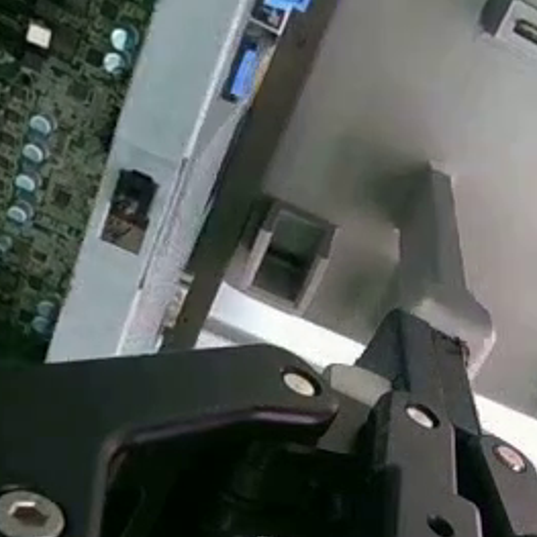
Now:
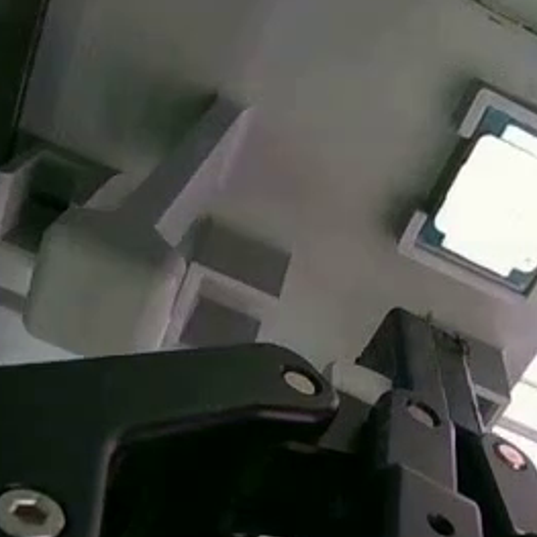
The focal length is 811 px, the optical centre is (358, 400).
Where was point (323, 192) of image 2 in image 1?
[510, 245]
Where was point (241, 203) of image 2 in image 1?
hidden
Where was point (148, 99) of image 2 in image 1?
[373, 169]
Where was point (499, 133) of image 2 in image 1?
out of view
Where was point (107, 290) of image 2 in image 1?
hidden
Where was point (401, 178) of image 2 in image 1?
out of view
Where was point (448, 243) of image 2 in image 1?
out of view
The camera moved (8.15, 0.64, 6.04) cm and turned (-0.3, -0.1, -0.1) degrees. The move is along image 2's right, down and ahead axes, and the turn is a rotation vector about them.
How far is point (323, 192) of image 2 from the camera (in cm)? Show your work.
In image 1: (510, 245)
Lens distortion: small
With the camera's turn undone = (510, 245) rotated by (0.3, 0.1, 0.1) degrees = (512, 241)
Disparity in x = 512 - 323 = 189 px
Pixels from centre = 512 - 358 = 154 px
Depth = (focal length * move right - pixels from centre * move ahead) / disparity = (811 * 8.15 - 154 * 6.04) / 189 = (6609.65 - 930.16) / 189 = 5679.49 / 189 = 30.1 cm
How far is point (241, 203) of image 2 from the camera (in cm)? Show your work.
In image 1: hidden, so can't triangulate
Depth: about 30.4 cm
